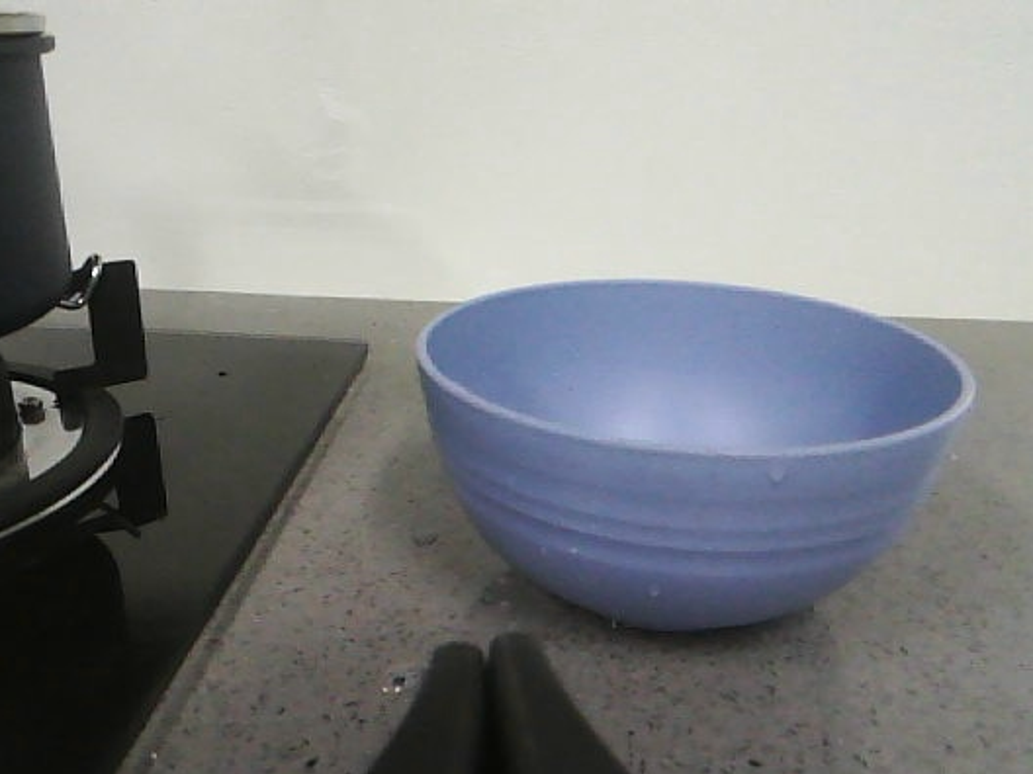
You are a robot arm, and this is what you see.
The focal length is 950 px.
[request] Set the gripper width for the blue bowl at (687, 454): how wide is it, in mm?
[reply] 119 millimetres
